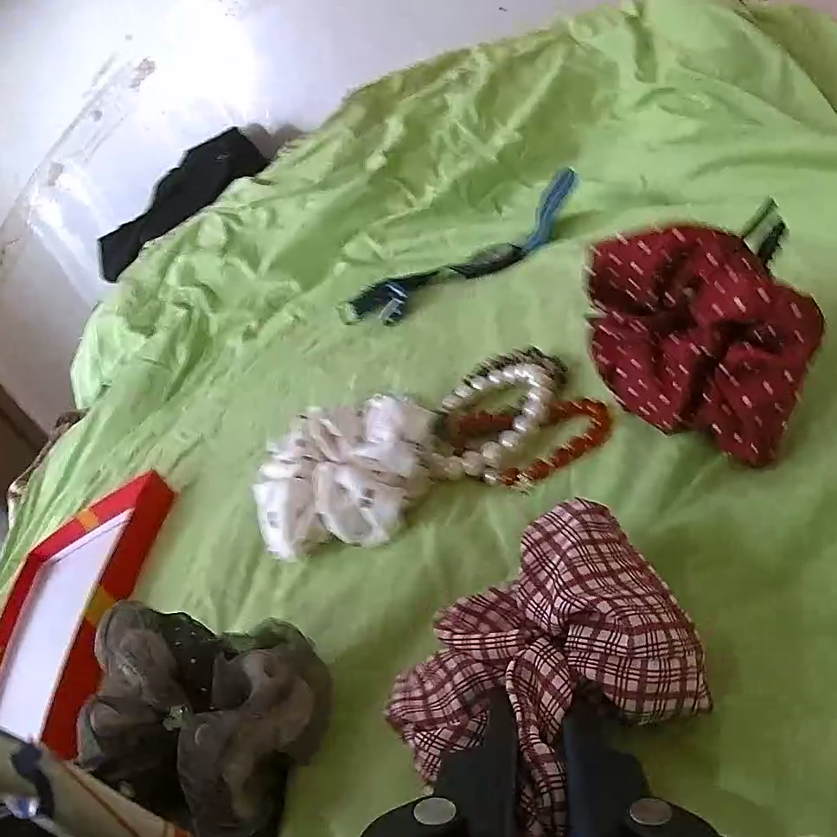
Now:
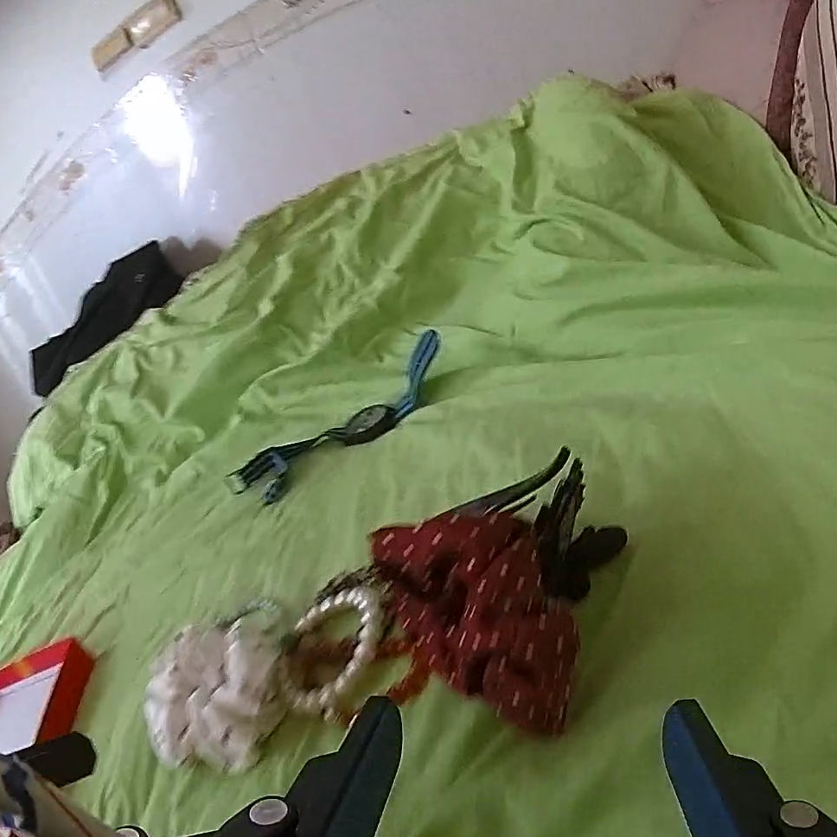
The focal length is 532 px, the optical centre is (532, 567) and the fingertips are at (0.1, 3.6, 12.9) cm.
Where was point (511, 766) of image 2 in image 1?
[730, 486]
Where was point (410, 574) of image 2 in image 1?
[632, 288]
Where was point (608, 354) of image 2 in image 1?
[743, 198]
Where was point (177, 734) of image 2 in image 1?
[296, 512]
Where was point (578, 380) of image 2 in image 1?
[719, 215]
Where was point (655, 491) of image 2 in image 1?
[817, 292]
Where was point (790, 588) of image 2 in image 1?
out of view
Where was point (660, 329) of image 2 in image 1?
[790, 181]
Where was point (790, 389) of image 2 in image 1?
out of view
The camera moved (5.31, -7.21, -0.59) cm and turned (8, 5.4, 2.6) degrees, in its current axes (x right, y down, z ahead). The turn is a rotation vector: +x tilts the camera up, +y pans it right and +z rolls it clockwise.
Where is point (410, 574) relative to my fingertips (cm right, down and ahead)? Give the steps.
Match in image 1: (632, 288)
Lens distortion: too large to triangulate
Depth by eye ≈ 16.5 cm
Right of the camera = (x − centre x) × depth / focal length = (410 − 532) × 16.5 / 532 = -3.8 cm
Down from the camera = (y − centre y) × depth / focal length = (574 − 567) × 16.5 / 532 = 0.2 cm
Offset = (right, down, depth) − fingertips = (-3.8, 0.2, 16.5) − (0.1, 3.6, 12.9) = (-3.9, -3.4, 3.6) cm
Between the fingers? no
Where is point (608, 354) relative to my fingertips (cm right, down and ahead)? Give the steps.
Match in image 1: (743, 198)
Lens distortion: too large to triangulate
Depth by eye ≈ 31.5 cm
Right of the camera ≈ 4.8 cm
Down from the camera ≈ -13.6 cm
Offset = (right, down, depth) − fingertips = (4.8, -13.6, 31.5) − (0.1, 3.6, 12.9) = (4.7, -17.2, 18.6) cm
Between the fingers? no
